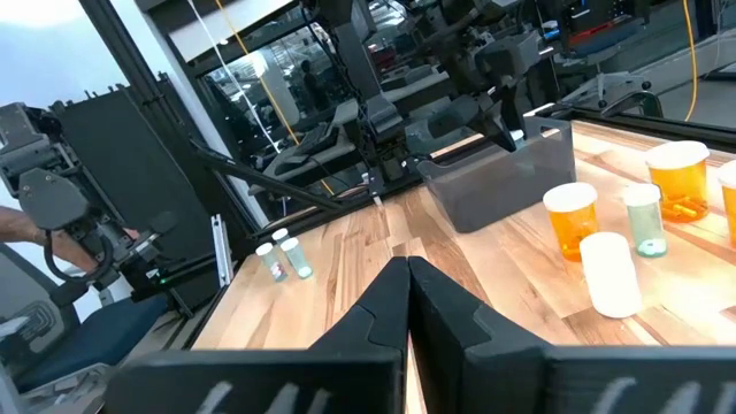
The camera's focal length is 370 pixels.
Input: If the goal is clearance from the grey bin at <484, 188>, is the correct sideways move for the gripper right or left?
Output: left
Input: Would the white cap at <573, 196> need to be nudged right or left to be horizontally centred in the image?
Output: left
